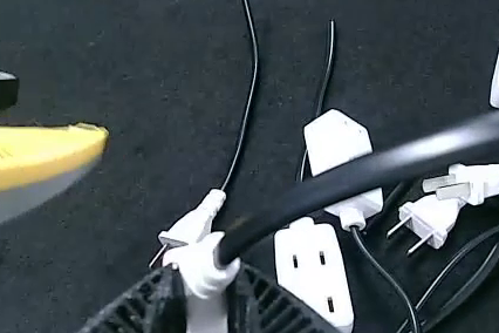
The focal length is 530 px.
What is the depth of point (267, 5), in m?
0.328
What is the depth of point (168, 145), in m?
0.289
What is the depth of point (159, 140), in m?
0.292
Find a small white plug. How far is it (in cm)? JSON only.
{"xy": [430, 217], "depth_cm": 23.3}
